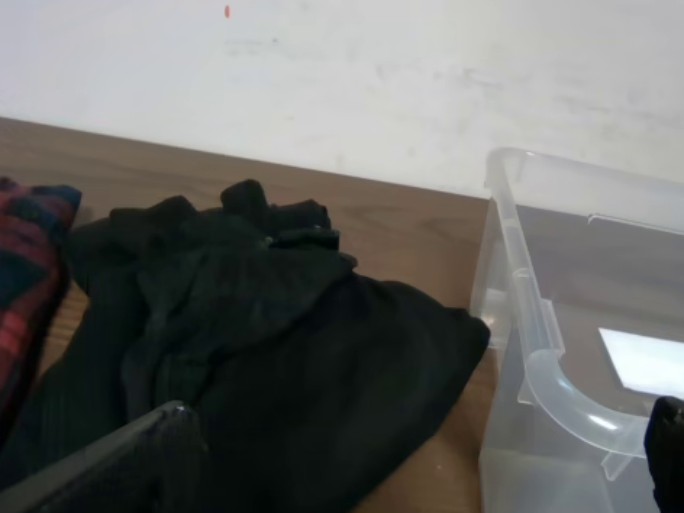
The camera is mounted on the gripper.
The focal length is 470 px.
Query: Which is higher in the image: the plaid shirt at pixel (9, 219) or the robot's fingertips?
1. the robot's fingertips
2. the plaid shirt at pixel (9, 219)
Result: 2
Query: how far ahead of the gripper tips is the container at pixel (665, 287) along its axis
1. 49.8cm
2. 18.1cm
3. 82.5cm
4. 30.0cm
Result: 4
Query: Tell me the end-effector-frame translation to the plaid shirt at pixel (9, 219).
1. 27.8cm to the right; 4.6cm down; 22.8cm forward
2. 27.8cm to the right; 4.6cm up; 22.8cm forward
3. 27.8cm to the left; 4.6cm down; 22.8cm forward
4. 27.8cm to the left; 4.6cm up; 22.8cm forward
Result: 3
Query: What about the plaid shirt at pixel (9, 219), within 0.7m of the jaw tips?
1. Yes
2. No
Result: 1
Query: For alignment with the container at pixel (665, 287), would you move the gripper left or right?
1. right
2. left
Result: 1
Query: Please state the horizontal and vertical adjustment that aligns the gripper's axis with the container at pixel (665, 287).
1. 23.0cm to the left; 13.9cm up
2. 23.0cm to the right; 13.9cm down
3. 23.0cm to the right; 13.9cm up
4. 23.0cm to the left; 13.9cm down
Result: 2
